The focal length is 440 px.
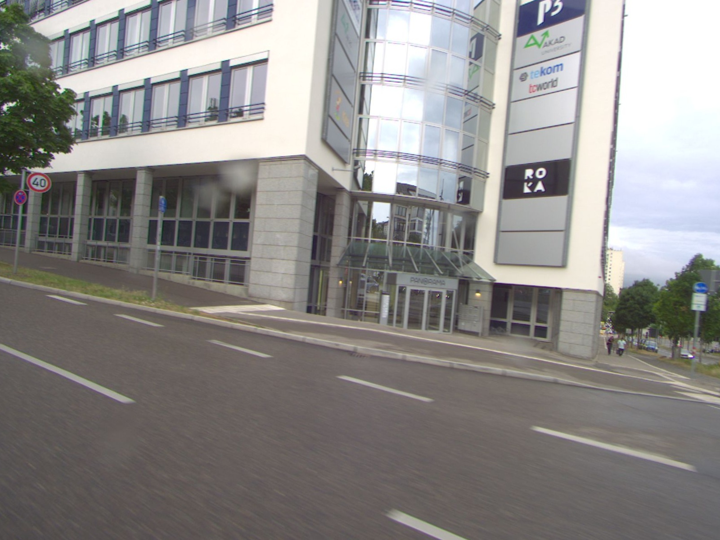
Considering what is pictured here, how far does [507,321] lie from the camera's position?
79.7 ft

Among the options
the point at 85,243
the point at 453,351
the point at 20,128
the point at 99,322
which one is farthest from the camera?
the point at 85,243

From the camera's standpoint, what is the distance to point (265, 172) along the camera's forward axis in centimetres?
1645

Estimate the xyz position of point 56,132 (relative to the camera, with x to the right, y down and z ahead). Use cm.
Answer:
(-1161, -507, 1764)

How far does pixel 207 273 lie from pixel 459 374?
594 inches

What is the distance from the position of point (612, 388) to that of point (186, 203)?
19933mm

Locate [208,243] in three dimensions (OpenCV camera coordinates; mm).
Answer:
(-7033, -1183, 20931)

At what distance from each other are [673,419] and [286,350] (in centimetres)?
700

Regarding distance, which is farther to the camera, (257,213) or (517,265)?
(517,265)

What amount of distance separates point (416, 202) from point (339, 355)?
47.5ft

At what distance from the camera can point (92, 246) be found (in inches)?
884

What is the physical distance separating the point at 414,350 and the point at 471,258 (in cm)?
1394

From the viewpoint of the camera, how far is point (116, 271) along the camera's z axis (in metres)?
20.7

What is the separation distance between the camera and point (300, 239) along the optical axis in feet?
51.3

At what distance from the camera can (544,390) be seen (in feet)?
27.6

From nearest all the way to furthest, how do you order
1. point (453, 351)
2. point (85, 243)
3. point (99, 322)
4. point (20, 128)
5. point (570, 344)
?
point (99, 322)
point (453, 351)
point (20, 128)
point (570, 344)
point (85, 243)

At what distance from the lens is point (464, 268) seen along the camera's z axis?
942 inches

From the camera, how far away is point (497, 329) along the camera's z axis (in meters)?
23.7

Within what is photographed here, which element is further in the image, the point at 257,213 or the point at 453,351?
the point at 257,213

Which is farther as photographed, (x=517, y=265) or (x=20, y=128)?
(x=517, y=265)

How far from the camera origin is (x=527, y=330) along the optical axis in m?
23.7

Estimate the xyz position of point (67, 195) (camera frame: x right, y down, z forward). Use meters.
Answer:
(-18.09, -4.45, 28.34)

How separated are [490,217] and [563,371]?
1267 cm
